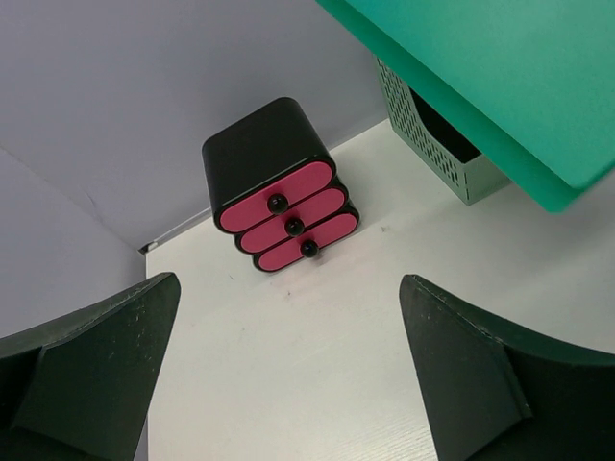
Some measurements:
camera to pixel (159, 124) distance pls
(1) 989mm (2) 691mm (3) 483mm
2
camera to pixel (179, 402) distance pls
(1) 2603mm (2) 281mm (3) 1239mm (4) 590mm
4
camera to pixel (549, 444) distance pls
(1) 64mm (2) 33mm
1
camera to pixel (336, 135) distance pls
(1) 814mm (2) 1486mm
1
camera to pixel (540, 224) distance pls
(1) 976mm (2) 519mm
2
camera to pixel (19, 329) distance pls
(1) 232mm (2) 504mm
2
